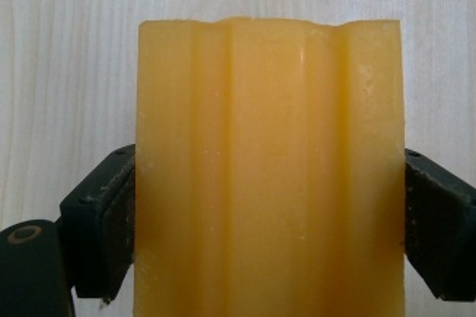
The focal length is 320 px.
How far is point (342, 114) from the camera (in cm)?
7.7
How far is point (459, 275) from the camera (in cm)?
6.8
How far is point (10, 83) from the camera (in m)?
0.172
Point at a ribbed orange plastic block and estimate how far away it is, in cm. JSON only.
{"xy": [268, 170], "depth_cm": 7.5}
